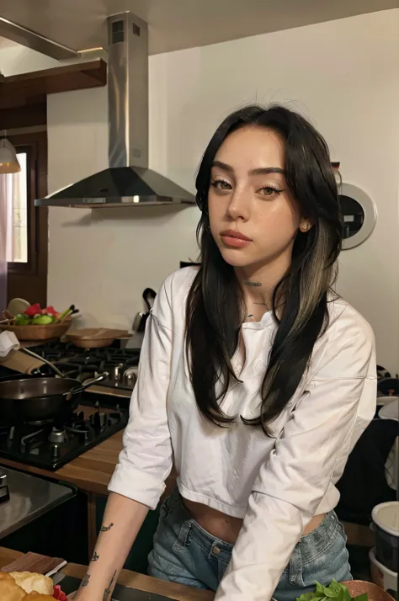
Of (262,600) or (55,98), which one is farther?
(55,98)

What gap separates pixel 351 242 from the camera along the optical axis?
6.70ft

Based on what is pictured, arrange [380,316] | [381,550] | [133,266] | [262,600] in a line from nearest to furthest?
[262,600]
[381,550]
[380,316]
[133,266]

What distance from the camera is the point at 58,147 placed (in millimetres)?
2662

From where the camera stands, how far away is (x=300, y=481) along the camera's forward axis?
71cm

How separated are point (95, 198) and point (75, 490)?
1.33 meters

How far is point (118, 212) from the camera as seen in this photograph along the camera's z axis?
255 centimetres

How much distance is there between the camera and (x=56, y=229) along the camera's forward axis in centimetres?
272

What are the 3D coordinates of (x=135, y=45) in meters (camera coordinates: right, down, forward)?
(-0.28, -1.10, 2.19)

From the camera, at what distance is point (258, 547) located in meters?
0.68

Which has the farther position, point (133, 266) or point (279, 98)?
point (133, 266)

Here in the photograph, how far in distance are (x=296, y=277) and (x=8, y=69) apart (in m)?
2.61

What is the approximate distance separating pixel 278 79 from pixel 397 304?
3.49ft

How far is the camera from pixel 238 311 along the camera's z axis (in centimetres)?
91

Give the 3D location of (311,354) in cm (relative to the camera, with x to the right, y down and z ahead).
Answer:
(17, 8, 79)

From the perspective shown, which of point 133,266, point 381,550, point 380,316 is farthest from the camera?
point 133,266

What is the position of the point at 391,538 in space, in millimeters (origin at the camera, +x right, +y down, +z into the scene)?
(486, 604, 1288)

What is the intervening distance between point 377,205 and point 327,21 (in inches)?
30.6

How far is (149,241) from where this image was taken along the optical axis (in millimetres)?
2477

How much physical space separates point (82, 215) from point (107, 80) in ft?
2.20

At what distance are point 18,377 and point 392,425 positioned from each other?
1086mm

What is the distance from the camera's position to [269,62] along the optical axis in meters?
2.17
